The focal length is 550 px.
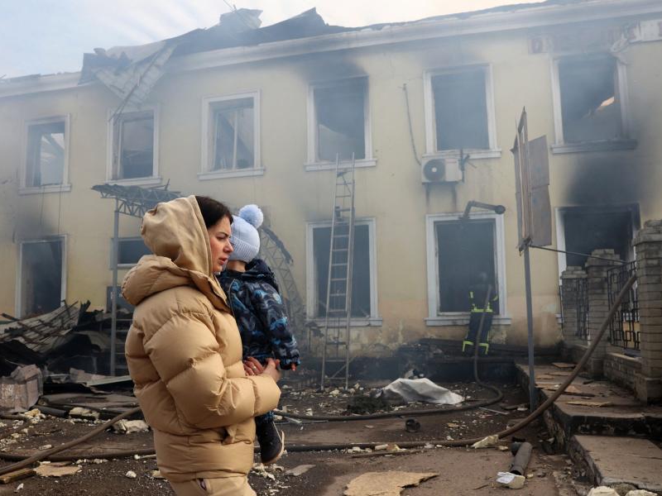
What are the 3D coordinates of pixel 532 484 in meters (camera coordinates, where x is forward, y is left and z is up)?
(4.15, -1.50, -1.77)

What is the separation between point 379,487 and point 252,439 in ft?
8.75

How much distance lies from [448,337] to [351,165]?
168 inches

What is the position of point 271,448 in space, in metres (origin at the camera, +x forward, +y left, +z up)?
(2.40, 0.26, -0.87)

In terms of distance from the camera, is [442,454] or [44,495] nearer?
[44,495]

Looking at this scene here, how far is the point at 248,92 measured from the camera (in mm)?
13154

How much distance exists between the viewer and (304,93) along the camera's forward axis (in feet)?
42.1

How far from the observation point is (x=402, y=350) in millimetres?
11223

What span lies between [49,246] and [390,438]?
11.5 m

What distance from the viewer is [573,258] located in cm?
1145

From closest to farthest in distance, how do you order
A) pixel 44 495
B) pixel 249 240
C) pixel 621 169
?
pixel 249 240 → pixel 44 495 → pixel 621 169

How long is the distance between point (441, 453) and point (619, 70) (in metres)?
9.48

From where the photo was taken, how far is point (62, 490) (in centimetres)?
437

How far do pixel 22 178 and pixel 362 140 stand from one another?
9059 millimetres

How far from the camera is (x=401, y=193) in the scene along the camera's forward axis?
12070mm

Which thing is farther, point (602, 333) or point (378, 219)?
point (378, 219)

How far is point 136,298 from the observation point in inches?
73.4

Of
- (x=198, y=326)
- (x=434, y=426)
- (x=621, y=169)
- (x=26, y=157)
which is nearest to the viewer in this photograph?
(x=198, y=326)

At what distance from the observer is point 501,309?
11389 mm

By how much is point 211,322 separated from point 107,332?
10.6 metres

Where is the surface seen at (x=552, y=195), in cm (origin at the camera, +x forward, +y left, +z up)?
(1142, -453, 108)

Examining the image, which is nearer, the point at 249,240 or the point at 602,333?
the point at 249,240

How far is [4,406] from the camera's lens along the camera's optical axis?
289 inches
